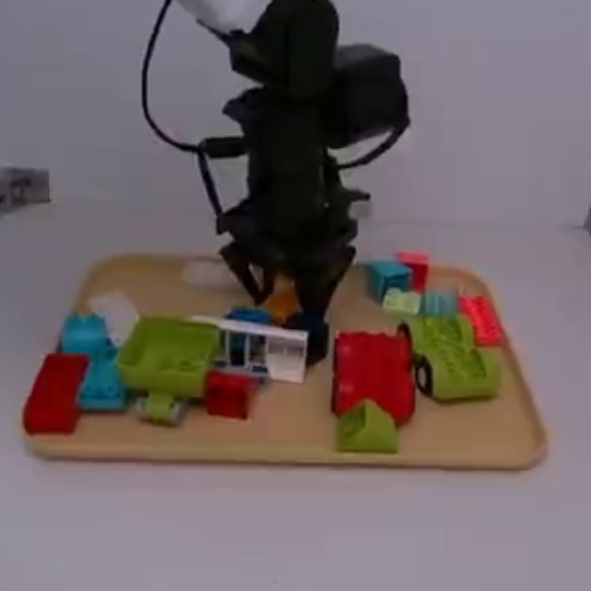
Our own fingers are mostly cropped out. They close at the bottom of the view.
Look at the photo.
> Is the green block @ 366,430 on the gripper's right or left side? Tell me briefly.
Right, I think.
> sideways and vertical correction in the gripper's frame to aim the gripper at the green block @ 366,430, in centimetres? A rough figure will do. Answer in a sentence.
Move the gripper 2 cm right and 22 cm down.
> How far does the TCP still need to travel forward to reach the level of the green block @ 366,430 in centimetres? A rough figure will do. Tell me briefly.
34 cm forward.
